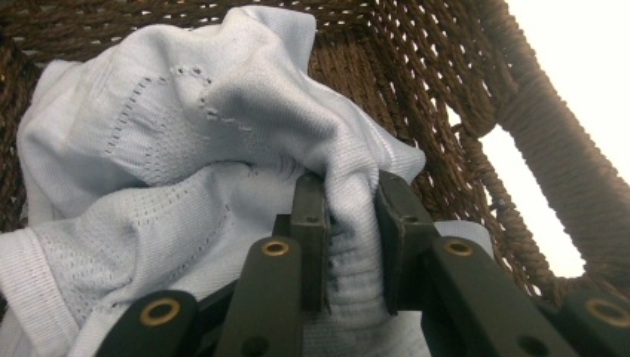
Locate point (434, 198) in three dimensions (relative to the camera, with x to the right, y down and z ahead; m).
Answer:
(0.079, 0.013, 0.214)

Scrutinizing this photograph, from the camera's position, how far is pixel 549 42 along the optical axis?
31.5 cm

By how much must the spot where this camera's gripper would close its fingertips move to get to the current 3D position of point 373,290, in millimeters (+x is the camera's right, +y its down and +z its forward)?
(5, 20, -34)

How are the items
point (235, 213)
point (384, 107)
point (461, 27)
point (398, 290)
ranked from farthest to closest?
1. point (384, 107)
2. point (461, 27)
3. point (235, 213)
4. point (398, 290)

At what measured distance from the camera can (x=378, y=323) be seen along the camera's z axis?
3.14 inches

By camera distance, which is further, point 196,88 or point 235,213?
point 235,213

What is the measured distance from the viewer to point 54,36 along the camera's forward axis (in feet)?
0.658

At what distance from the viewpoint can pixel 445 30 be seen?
18.2 centimetres

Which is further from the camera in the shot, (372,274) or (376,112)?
(376,112)

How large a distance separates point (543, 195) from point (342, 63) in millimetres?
177

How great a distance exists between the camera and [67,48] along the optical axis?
0.209 m

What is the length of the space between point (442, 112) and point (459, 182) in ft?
0.142

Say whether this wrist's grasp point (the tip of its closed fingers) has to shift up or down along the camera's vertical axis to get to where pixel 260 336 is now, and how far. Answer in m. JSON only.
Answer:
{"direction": "down", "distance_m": 0.017}

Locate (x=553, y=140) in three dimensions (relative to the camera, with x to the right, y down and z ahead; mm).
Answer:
(100, -16, 135)

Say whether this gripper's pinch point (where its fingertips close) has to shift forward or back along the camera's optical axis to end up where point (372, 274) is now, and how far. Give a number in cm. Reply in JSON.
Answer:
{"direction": "back", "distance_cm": 3.3}

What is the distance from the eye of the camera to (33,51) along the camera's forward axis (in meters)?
0.204

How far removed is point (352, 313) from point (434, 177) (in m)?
0.153

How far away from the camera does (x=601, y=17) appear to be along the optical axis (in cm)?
34.0

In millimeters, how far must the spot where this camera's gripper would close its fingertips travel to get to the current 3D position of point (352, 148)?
30

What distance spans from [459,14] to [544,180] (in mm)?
96

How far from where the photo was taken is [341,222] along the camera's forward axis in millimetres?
84

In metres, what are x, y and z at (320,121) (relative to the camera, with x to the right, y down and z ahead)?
(0.001, -0.015, 0.087)

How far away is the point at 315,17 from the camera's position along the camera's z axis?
252 mm

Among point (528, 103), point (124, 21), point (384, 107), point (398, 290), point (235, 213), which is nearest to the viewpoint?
point (398, 290)

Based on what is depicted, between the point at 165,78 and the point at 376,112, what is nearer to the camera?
the point at 165,78

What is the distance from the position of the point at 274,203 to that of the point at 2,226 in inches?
6.45

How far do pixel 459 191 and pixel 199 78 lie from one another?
15.5 cm
